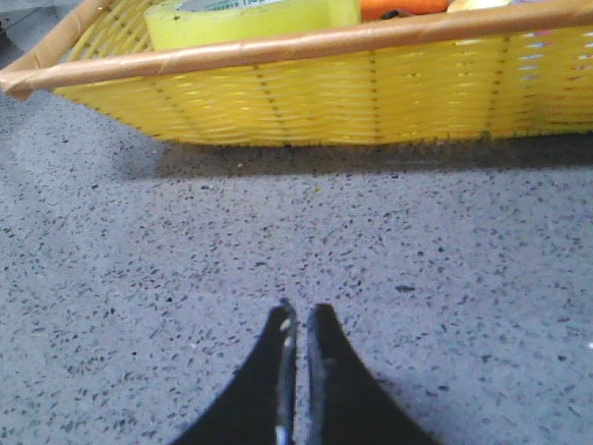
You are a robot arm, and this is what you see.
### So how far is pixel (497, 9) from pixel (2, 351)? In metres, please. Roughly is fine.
0.21

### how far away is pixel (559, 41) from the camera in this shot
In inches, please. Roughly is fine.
7

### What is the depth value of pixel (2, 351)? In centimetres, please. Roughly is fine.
18

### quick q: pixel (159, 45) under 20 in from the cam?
yep

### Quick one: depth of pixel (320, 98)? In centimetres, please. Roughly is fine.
21

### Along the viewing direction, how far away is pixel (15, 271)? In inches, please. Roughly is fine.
8

